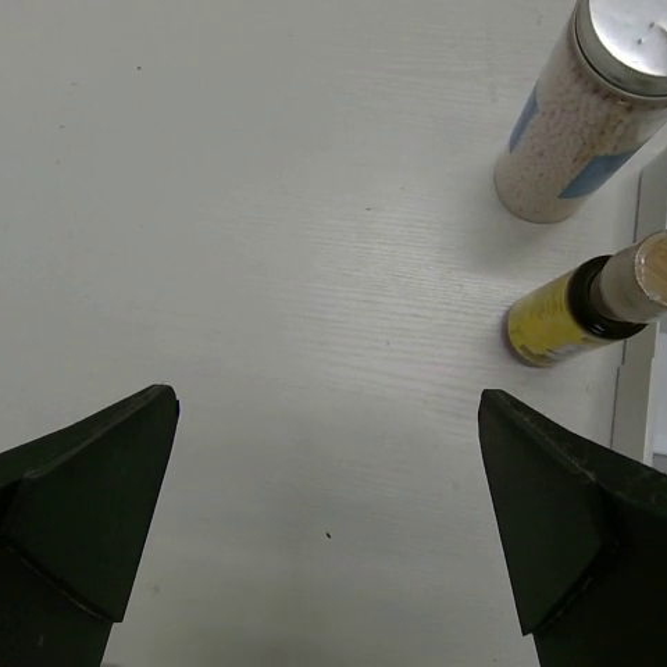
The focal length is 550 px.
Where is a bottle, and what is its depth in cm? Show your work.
Location: (599, 305)
Endpoints: (592, 260), (628, 337)
Apparent span = √((628 - 592)² + (337 - 260)²) = 85 px
Real span ≈ 3.4 cm
Depth = focal length · real span / apparent span = 550 · 3.4 / 85 = 22.0 cm
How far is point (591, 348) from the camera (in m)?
0.25
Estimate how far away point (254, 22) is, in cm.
36.7
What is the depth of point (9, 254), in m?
0.35
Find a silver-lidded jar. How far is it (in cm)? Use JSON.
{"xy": [627, 61], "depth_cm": 19.4}
